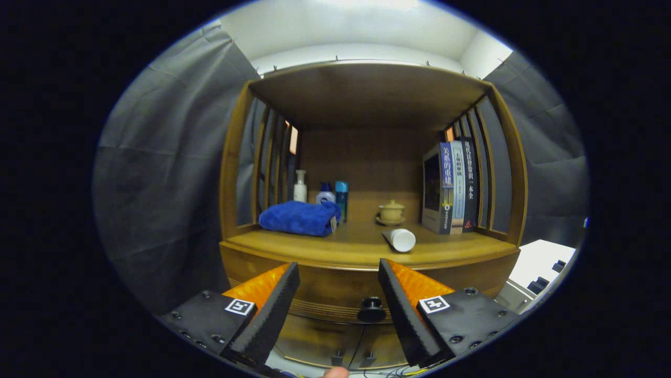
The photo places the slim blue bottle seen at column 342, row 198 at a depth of 53.8 cm.
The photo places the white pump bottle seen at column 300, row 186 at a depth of 56.6 cm.
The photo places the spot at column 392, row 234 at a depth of 26.7 cm.
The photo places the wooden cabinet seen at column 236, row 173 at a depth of 29.4 cm.
